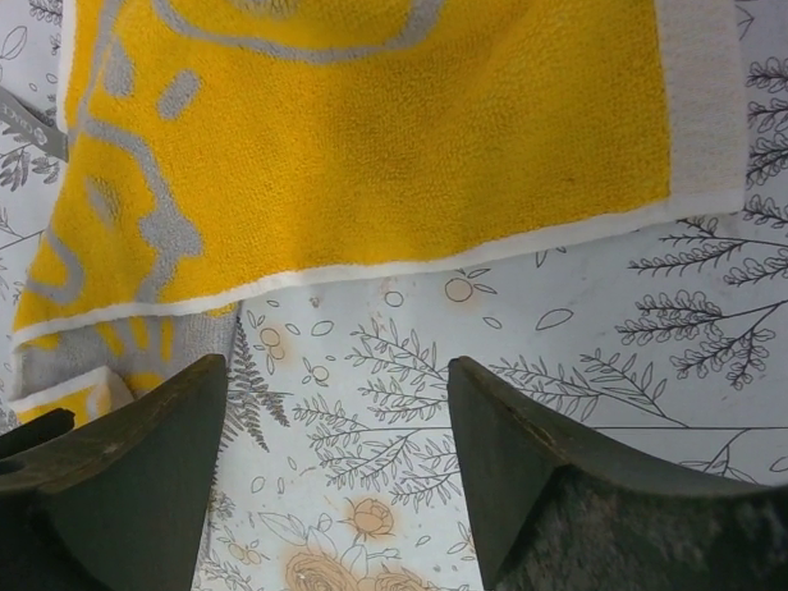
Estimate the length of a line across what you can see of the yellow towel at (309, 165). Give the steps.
Real size: about 22.0 cm
Edges: (69, 165), (742, 165)
Size in pixels = 742 - 69 = 673 px
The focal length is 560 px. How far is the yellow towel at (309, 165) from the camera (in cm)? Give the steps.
Depth = focal length * real size / size in pixels = 560 * 22.0 / 673 = 18.3 cm
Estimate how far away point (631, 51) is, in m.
0.129
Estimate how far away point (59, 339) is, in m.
0.278
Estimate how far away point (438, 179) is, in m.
0.160
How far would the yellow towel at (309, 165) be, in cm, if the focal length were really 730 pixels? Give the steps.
Depth = focal length * real size / size in pixels = 730 * 22.0 / 673 = 23.9 cm
